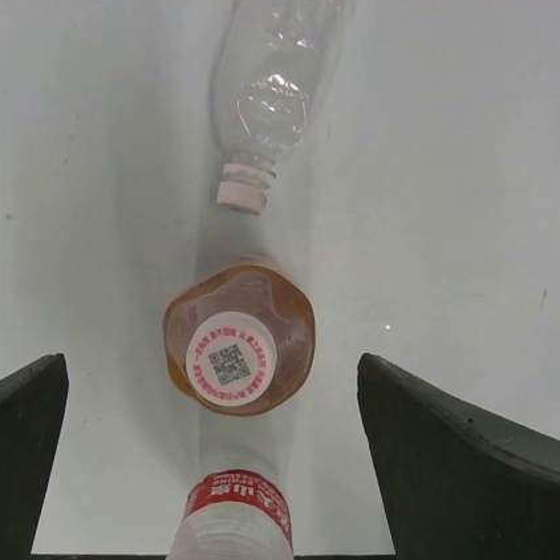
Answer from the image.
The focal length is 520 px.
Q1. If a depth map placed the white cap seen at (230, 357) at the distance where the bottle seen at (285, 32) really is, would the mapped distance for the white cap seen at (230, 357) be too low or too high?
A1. too high

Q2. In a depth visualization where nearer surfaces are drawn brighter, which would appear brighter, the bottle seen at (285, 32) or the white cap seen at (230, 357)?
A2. the white cap

